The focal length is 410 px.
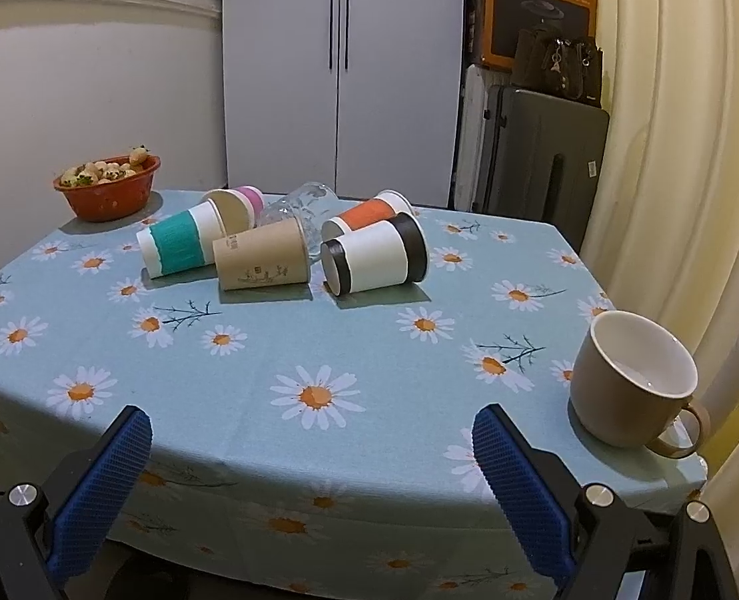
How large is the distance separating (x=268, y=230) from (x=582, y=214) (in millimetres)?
1187

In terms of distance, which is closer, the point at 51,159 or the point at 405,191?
the point at 51,159

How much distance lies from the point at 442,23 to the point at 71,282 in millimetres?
1604

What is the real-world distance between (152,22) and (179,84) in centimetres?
29.3

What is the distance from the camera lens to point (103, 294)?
369 mm

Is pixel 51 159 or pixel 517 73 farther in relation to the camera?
pixel 517 73

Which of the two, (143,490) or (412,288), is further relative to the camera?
(412,288)

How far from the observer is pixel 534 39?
3.371 ft

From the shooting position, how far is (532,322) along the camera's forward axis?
15.49 inches

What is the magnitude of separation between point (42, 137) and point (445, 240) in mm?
891

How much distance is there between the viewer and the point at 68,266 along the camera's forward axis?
1.346 feet

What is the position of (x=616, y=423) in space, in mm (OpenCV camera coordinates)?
(174, 83, 237)

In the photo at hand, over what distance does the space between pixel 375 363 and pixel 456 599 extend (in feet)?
0.841

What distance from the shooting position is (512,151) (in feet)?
3.820

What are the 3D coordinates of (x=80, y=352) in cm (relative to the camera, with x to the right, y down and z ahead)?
(-24.9, 4.7, 28.9)

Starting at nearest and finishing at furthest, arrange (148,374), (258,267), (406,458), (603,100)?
(406,458) → (148,374) → (258,267) → (603,100)

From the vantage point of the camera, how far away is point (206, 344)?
0.323 metres

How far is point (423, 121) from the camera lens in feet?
5.218

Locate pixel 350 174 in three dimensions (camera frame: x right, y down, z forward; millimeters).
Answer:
(-73, -547, 1735)

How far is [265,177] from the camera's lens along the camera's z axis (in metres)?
1.759

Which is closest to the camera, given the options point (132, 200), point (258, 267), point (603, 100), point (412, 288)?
point (258, 267)

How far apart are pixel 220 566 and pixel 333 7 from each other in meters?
1.774

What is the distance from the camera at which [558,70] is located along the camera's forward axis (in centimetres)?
102.1
